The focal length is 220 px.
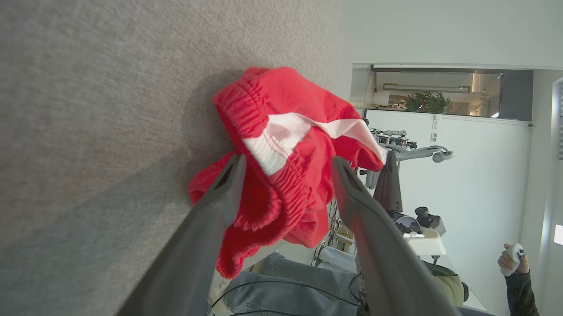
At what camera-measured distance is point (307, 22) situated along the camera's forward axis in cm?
20.9

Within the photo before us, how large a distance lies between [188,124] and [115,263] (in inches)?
2.88

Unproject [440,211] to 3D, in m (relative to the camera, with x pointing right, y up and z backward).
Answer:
(2.279, -0.859, -3.001)

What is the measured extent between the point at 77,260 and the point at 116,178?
0.036m

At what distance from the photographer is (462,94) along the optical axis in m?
3.333

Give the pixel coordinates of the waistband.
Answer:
[272, 149]

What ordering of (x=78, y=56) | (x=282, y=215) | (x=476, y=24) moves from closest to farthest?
(x=78, y=56)
(x=282, y=215)
(x=476, y=24)

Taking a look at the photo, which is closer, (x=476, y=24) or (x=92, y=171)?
(x=92, y=171)

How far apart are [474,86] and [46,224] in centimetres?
461.7

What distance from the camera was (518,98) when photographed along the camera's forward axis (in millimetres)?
2825

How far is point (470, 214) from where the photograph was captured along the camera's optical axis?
9.462 ft

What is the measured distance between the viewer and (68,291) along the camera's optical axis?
8.1 centimetres

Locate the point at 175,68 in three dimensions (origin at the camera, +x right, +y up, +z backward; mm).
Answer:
(-47, 38, -95)

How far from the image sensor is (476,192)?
9.503 feet

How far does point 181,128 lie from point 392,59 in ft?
3.945

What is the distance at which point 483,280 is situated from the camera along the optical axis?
2.722m

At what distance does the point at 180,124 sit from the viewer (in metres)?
0.105

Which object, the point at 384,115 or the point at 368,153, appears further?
the point at 384,115
